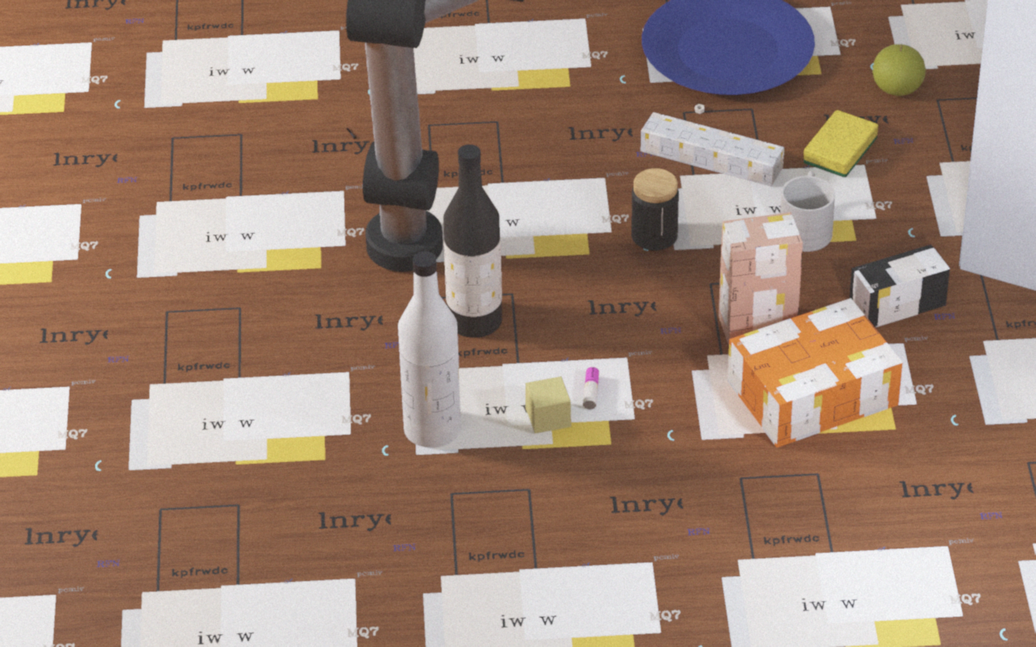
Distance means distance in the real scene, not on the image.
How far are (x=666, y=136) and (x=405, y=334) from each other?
694 millimetres

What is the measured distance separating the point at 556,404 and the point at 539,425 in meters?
0.04

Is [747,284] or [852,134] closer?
[747,284]

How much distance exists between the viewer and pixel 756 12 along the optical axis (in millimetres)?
4806

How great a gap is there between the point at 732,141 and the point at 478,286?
1.698 ft

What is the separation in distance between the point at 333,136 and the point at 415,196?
13.83 inches

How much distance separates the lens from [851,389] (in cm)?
412.4

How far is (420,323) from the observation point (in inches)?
157.82

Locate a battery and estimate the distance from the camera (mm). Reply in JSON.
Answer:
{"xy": [591, 388], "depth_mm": 4196}

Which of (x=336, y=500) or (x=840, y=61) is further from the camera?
(x=840, y=61)

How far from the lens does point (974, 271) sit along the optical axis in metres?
4.38

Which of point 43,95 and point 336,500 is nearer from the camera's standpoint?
point 336,500

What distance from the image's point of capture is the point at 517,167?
456.2 cm

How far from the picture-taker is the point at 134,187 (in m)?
4.54

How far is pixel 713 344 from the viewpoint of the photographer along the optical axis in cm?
428.1

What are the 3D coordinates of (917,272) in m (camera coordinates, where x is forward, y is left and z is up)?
(4.277, -0.545, 0.069)

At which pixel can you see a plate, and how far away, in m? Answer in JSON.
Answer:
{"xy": [728, 44], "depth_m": 4.759}

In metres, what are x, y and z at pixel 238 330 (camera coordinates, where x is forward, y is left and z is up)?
(4.317, 0.385, -0.009)

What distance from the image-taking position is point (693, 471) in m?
4.11
